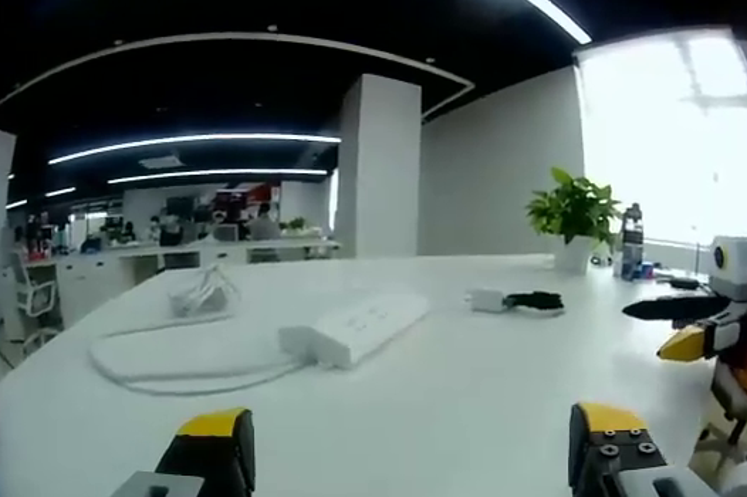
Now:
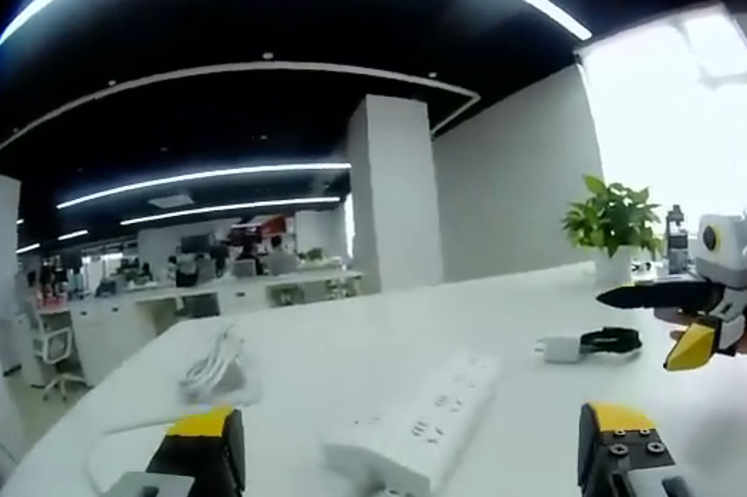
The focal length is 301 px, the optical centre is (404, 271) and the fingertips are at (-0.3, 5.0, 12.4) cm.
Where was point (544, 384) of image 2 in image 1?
[469, 325]
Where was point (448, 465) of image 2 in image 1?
[369, 351]
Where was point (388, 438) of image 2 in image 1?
[327, 323]
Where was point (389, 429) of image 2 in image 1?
[330, 319]
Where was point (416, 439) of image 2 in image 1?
[348, 326]
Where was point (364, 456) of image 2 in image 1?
[306, 334]
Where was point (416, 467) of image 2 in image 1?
[342, 341]
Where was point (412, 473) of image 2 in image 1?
[338, 344]
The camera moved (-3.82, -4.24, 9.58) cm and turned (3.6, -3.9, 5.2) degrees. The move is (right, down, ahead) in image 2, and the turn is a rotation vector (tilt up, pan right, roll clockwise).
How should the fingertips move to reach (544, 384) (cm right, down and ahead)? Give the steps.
In image 1: (469, 325)
Lens distortion: too large to triangulate
Depth ≈ 29.7 cm
Right of the camera ≈ 15.9 cm
Down from the camera ≈ 12.7 cm
From the fingertips = (right, down, depth) − fingertips = (15.9, 12.7, 29.7) − (-0.3, 5.0, 12.4) = (16.2, 7.7, 17.3) cm
Would closing now pinch that exact spot? no
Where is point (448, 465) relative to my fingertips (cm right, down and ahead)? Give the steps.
In image 1: (369, 351)
Lens distortion: too large to triangulate
Depth ≈ 18.3 cm
Right of the camera ≈ 3.2 cm
Down from the camera ≈ 14.0 cm
From the fingertips = (right, down, depth) − fingertips = (3.2, 14.0, 18.3) − (-0.3, 5.0, 12.4) = (3.5, 9.0, 5.9) cm
Would closing now pinch that exact spot? no
